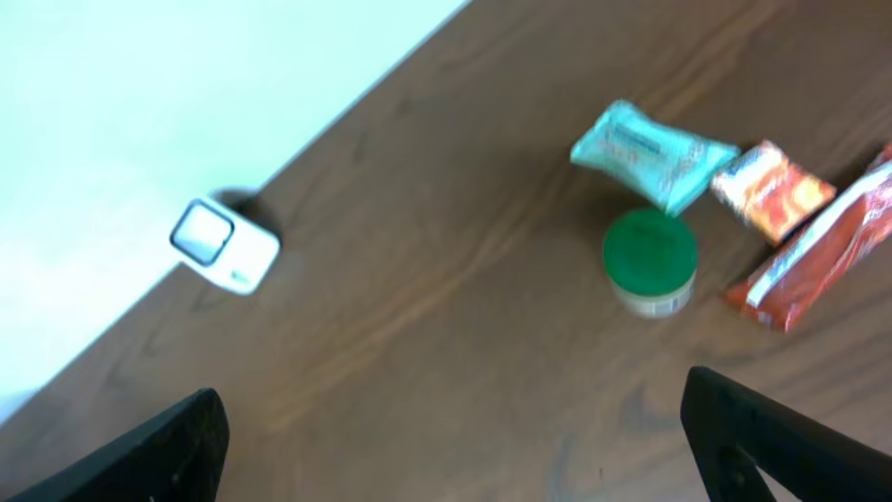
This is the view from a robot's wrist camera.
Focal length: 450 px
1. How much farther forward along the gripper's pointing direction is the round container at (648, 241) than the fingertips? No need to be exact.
24 centimetres
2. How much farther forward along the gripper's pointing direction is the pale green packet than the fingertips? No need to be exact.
34 centimetres
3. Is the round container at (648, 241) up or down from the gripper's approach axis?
down
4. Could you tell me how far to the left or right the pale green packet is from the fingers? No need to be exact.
20 centimetres to the right
